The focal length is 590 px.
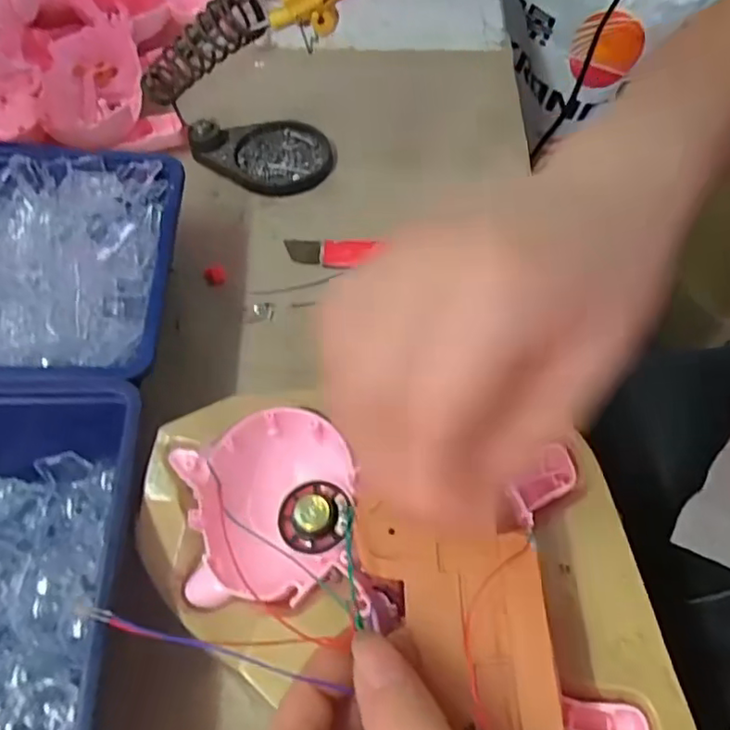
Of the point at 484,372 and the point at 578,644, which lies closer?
the point at 484,372

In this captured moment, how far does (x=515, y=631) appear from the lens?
186 mm

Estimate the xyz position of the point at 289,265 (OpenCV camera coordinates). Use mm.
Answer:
(-45, -60, 355)

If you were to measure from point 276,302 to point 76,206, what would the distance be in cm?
11.3

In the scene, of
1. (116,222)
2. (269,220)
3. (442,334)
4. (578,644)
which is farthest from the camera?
(269,220)

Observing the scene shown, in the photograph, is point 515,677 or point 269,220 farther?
point 269,220

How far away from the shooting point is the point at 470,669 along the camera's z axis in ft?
0.602

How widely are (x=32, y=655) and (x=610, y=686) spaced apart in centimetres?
20.6

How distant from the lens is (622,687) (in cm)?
20.4

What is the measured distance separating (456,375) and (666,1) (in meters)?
0.673

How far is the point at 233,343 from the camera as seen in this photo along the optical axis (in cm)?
32.8

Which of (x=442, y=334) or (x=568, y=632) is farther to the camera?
(x=568, y=632)

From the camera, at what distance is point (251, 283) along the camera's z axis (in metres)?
0.348

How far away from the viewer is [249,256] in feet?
1.179

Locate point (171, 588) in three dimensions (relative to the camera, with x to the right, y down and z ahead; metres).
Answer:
(-0.075, 0.086, 0.237)

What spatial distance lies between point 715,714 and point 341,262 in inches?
11.32

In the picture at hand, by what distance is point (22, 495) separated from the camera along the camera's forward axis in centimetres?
27.5

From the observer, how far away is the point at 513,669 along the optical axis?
0.181 m

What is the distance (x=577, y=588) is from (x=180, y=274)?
0.265 m

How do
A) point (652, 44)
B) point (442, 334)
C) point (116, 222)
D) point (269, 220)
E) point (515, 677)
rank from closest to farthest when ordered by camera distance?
point (442, 334) < point (515, 677) < point (116, 222) < point (269, 220) < point (652, 44)

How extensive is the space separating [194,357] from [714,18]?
1.000 ft

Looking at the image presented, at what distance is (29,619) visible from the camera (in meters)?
0.234

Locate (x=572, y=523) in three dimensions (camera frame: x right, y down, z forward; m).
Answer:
(0.080, 0.061, 0.229)
